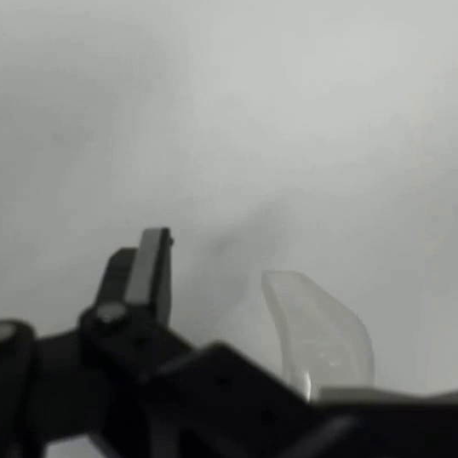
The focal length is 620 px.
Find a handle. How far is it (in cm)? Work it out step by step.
Pixel: (329, 342)
Edge pixels: (279, 340), (360, 320)
Apparent size = sqrt((360 - 279)^2 + (340 - 320)^2) = 83 px
Physical size: about 3.8 cm
Depth = focal length * physical size / apparent size = 620 * 3.8 / 83 = 28.4 cm
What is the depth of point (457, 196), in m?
0.286
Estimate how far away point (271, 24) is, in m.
0.277
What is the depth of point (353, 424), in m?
0.082
